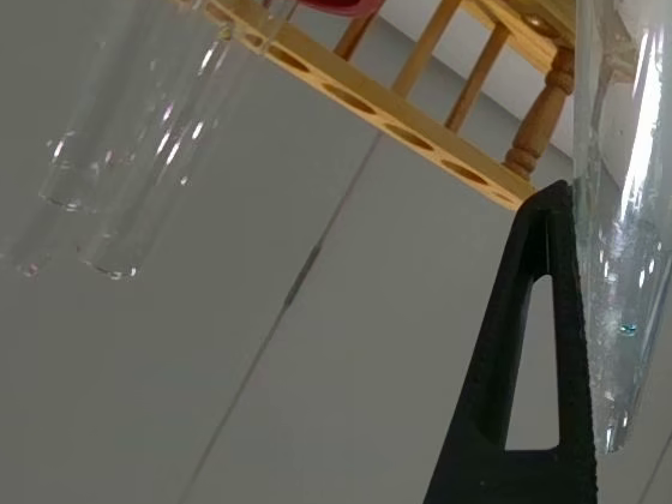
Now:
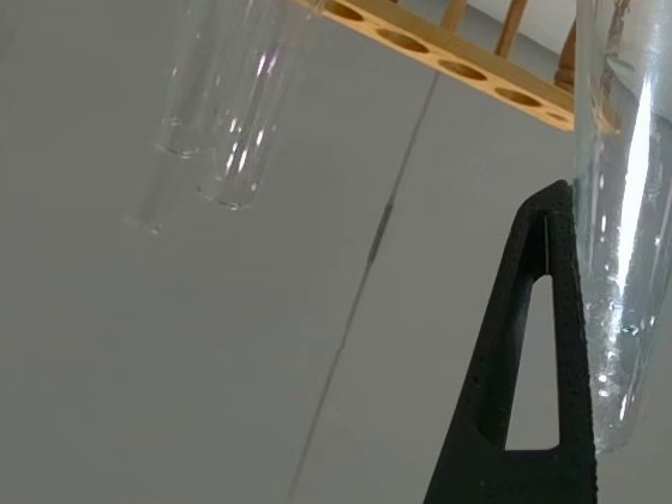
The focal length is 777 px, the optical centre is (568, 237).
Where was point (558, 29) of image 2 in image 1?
[521, 98]
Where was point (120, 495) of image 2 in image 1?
out of view
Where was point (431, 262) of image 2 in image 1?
[353, 312]
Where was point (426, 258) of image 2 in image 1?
[348, 307]
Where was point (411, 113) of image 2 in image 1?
[355, 156]
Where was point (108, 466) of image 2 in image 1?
out of view
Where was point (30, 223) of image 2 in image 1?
out of view
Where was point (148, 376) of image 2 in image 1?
[17, 399]
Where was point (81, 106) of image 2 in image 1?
out of view
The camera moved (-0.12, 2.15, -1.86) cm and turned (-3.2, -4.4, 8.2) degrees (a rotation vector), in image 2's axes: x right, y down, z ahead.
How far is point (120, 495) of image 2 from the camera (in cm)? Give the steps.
Match in image 1: out of view, so can't triangulate
Estimated depth ≈ 49.4 cm
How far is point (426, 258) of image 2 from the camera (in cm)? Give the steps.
Match in image 1: (348, 307)
Lens distortion: small
With the camera's turn undone = (348, 307) rotated by (3.2, 4.4, -8.2) degrees = (421, 288)
Shift in y = 288 − 258 = 30 px
Pixels from centre = 288 − 237 = 51 px
Depth = (focal length × move down − pixels from centre × move ahead) / shift = (777 × 2.15 − 51 × (-1.86)) / 30 = (1670.55 − (-94.86)) / 30 = 1765.41 / 30 = 58.8 cm
